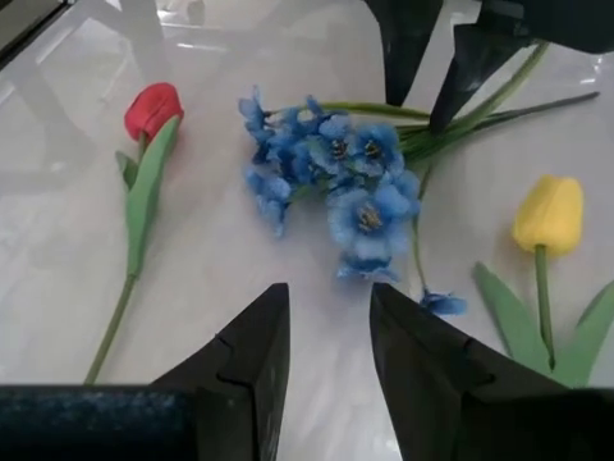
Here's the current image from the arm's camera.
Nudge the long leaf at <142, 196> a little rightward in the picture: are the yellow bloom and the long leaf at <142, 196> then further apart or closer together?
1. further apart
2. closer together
2. closer together
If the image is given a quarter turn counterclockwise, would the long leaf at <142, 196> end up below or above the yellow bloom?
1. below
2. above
1. below
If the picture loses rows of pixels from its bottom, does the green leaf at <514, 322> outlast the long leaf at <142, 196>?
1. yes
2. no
2. no
